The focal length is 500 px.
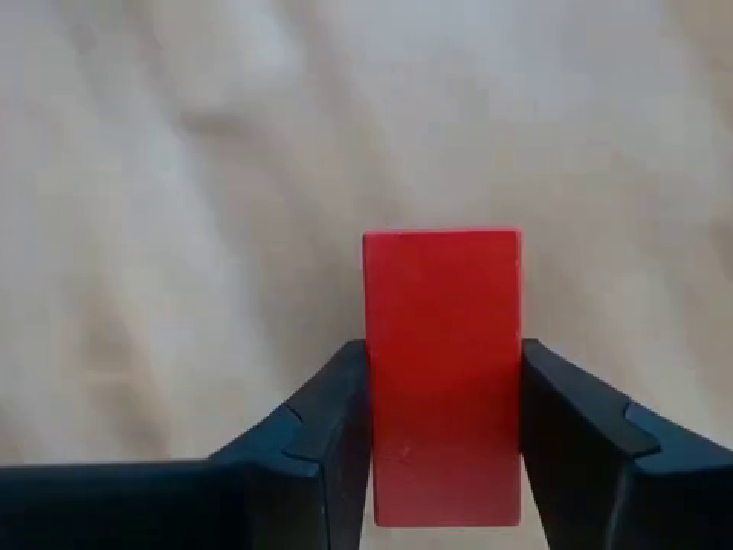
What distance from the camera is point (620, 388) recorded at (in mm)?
120

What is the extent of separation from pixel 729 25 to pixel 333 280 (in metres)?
0.114

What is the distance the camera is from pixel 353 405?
0.077 meters

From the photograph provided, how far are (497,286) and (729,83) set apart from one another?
0.254ft

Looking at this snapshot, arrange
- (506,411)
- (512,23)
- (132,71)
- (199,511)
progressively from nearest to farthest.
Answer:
(199,511), (506,411), (512,23), (132,71)

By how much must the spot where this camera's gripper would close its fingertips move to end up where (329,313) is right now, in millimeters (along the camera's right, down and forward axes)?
(-28, -8, 31)

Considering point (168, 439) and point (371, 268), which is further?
point (168, 439)

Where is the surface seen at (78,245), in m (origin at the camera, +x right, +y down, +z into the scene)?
(-0.088, -0.009, 0.159)

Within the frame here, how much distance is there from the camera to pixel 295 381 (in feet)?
0.468

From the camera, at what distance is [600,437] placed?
63 mm

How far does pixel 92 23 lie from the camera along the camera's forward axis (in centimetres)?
15.3

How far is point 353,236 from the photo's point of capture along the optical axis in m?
0.136

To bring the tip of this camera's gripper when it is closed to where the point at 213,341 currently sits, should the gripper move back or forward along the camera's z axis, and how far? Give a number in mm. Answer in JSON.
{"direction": "forward", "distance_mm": 40}

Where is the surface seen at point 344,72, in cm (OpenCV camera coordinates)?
(-0.6, -5.4, 13.4)

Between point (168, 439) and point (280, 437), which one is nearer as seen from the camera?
point (280, 437)

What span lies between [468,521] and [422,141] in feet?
0.294

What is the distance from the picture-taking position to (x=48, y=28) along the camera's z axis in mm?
157

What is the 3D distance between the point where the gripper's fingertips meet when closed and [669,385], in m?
0.057

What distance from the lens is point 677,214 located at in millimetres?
114

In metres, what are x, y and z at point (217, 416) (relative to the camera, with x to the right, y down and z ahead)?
(-0.043, 0.042, 0.150)

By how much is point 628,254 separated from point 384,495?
0.263 ft

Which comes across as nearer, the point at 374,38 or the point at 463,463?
the point at 463,463

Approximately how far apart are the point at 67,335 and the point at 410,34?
0.447 feet

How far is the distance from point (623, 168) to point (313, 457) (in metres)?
0.101

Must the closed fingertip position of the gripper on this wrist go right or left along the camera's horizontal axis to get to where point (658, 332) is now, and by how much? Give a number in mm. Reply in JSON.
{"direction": "right", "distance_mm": 53}

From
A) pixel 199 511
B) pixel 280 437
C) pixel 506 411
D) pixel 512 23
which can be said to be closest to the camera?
pixel 199 511

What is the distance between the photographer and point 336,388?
0.267ft
